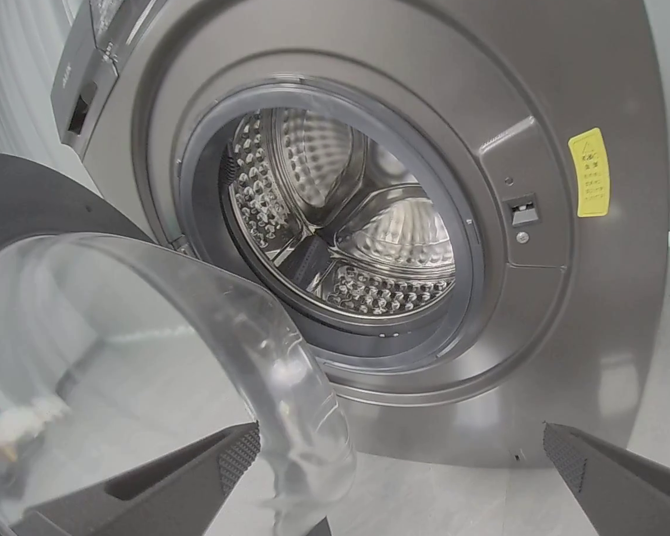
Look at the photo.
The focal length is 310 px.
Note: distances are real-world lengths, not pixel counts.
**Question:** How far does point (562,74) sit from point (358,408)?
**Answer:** 46.0 centimetres

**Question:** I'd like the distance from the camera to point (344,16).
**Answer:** 15.2 centimetres

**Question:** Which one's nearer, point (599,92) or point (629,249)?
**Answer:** point (599,92)

